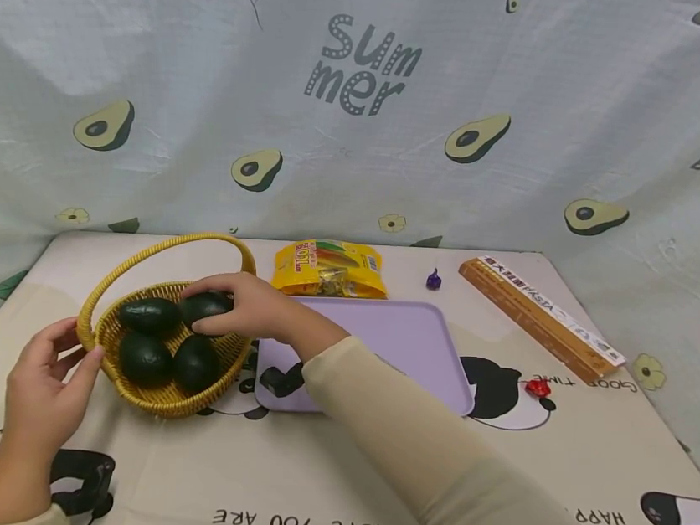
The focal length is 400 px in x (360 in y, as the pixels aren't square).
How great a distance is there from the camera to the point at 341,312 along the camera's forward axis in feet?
2.228

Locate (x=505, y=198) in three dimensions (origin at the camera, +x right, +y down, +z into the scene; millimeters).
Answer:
(280, -130, 781)

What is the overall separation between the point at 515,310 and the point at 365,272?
0.259m

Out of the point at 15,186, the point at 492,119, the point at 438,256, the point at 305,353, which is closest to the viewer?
the point at 305,353

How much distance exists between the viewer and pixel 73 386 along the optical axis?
36.9 centimetres

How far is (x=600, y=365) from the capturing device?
2.135ft

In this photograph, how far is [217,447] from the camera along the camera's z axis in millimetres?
482

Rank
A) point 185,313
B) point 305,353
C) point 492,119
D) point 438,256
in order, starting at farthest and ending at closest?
point 438,256 > point 492,119 > point 185,313 > point 305,353

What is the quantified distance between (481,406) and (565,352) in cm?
18.0

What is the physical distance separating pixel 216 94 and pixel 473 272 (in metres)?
0.556

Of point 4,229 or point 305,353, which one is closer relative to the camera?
point 305,353

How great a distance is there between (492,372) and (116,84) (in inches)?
28.01

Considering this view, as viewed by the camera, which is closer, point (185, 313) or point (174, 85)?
point (185, 313)

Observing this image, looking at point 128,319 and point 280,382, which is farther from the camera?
point 128,319

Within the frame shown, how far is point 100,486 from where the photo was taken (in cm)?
39.3

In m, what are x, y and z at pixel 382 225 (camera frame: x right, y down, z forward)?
(0.062, -0.083, 0.820)

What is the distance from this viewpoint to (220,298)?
18.69 inches

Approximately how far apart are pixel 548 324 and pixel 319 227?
42.9 centimetres

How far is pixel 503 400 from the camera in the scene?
2.008 feet

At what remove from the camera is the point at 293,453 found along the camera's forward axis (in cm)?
49.2

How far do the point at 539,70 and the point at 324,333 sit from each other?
0.533m

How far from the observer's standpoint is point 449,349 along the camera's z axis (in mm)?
651

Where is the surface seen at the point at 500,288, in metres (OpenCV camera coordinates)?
(0.256, 0.050, 0.747)
